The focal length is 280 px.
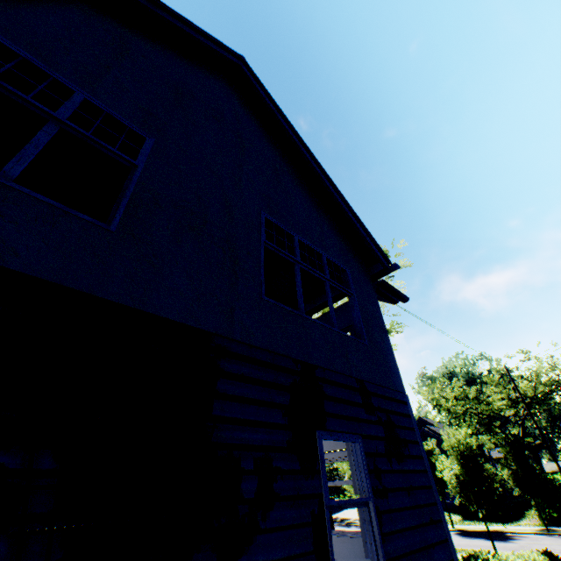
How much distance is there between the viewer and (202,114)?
19.0ft

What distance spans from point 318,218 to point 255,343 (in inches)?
181

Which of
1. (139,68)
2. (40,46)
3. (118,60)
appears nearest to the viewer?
(40,46)

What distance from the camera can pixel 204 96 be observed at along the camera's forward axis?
20.4 ft

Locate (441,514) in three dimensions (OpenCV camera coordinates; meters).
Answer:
(2.75, 4.00, 4.80)

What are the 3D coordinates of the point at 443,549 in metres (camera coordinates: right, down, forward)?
(2.56, 4.22, 4.41)

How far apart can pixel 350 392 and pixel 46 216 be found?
468 cm

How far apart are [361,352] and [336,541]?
16.8 ft

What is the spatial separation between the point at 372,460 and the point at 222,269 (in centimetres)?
365

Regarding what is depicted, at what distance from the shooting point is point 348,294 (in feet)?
21.5

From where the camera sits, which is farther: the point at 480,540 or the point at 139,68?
the point at 480,540

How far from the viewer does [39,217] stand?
2.65 m

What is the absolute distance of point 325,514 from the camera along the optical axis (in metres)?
3.24

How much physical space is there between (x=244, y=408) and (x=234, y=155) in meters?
4.91

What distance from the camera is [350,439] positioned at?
413cm

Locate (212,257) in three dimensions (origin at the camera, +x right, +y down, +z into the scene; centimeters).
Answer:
(-96, -33, 398)

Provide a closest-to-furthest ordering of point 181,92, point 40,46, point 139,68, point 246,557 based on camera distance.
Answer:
1. point 246,557
2. point 40,46
3. point 139,68
4. point 181,92

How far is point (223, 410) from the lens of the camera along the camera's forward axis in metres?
2.99

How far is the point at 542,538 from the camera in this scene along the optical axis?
19.4m

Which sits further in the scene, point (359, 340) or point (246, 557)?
point (359, 340)

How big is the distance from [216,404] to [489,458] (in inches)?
2384

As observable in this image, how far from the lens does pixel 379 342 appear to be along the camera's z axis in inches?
251
